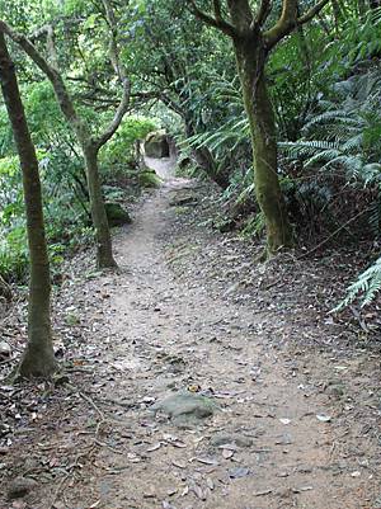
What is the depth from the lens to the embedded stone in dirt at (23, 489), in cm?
303.3
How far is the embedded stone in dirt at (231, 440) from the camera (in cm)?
356.6
